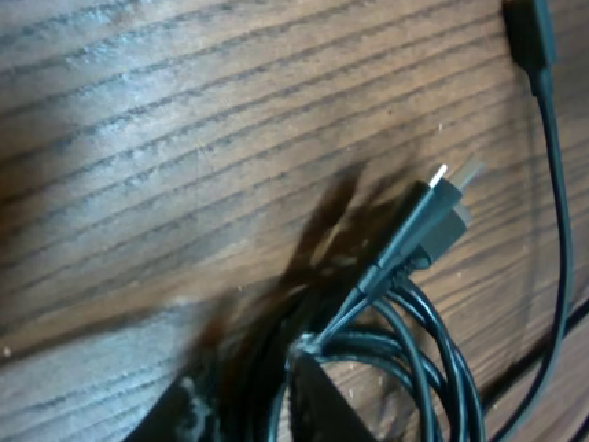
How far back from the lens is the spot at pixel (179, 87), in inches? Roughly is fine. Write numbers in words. Four inches
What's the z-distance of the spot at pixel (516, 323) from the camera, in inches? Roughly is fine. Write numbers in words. Eight inches
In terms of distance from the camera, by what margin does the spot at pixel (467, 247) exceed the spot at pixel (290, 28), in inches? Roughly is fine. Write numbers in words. Two inches
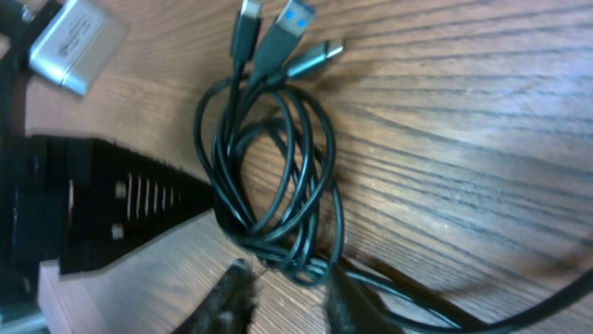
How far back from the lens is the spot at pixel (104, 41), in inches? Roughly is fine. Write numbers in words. Five inches
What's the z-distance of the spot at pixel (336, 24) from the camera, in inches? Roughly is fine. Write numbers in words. Six inches
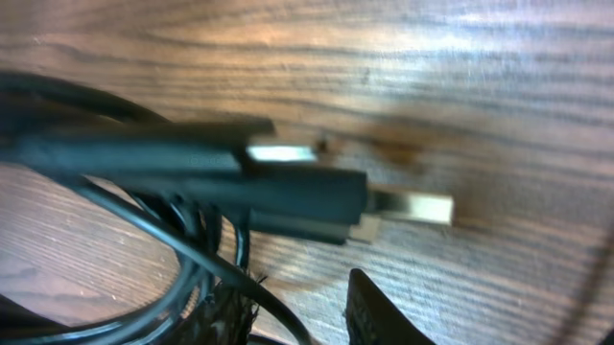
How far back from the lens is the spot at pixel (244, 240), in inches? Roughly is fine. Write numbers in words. Six inches
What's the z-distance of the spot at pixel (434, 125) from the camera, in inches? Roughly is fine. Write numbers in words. Four inches
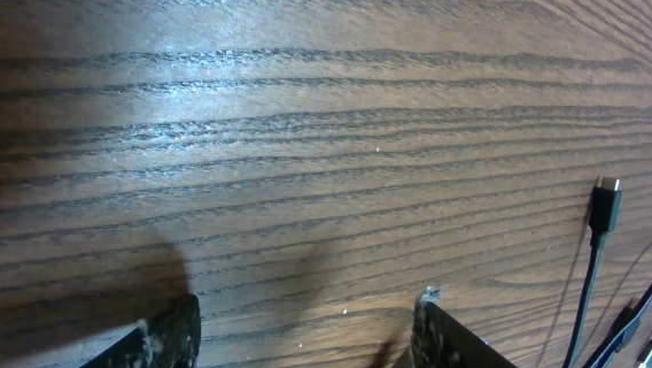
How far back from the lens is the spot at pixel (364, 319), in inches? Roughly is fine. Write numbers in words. Five inches
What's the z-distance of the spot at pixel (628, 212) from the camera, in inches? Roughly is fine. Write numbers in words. Ten inches
